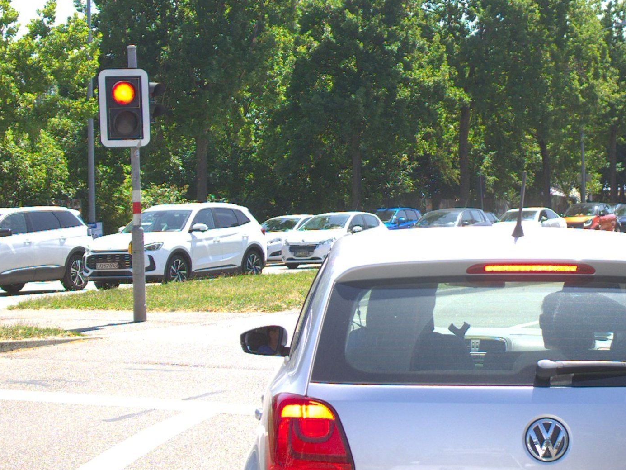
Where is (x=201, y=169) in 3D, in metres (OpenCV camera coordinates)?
(-4.19, -2.43, 58.37)

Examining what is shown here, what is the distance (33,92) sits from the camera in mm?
39631

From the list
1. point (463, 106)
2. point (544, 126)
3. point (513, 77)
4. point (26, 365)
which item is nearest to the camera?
point (26, 365)

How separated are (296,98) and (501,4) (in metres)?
15.5

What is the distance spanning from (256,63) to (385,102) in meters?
10.9

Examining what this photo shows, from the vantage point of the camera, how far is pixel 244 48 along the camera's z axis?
4450 centimetres

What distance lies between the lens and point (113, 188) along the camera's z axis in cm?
5114

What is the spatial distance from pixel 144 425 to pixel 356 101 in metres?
42.4

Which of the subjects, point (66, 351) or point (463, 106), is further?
point (463, 106)

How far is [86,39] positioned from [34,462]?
31.1 m

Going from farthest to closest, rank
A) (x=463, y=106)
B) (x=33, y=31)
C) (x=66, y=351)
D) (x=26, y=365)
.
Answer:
(x=463, y=106), (x=33, y=31), (x=66, y=351), (x=26, y=365)

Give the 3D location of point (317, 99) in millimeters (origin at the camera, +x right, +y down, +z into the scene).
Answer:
(151, -4679, 53858)

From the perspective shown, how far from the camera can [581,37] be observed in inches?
2405

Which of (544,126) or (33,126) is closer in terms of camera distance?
(33,126)

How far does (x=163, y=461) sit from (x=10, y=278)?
63.8ft

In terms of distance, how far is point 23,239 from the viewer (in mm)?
28652

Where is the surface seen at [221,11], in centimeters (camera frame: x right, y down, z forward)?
(-263, -640, 4475)

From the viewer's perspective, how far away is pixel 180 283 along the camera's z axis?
87.8 ft

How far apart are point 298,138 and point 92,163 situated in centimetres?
777

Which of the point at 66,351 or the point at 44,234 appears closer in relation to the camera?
the point at 66,351

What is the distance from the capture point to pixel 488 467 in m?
3.96

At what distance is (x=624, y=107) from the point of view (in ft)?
257

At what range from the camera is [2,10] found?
3739cm
